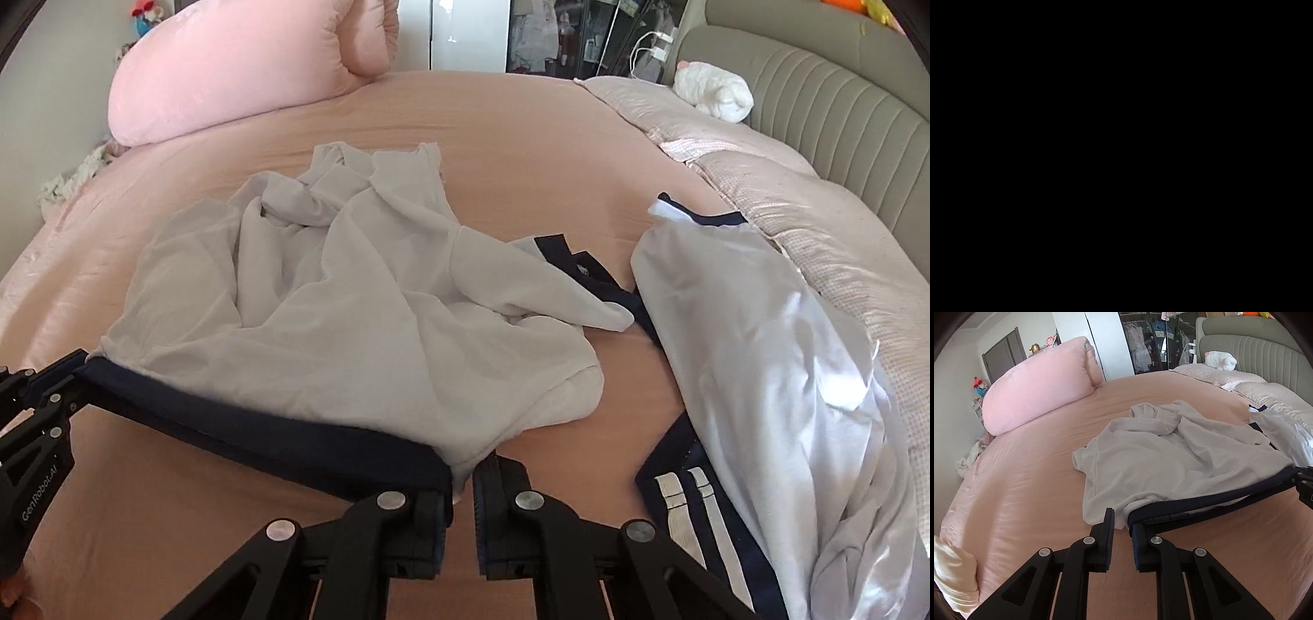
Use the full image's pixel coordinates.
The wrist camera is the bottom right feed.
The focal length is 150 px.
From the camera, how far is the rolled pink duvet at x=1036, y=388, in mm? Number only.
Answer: 584
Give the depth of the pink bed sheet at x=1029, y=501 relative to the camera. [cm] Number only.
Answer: 22.7
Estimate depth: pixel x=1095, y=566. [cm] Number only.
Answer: 6.2
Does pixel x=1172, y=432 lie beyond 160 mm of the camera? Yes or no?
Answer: Yes
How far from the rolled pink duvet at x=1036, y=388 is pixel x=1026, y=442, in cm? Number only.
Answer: 36.8
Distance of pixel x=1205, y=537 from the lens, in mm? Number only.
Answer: 121
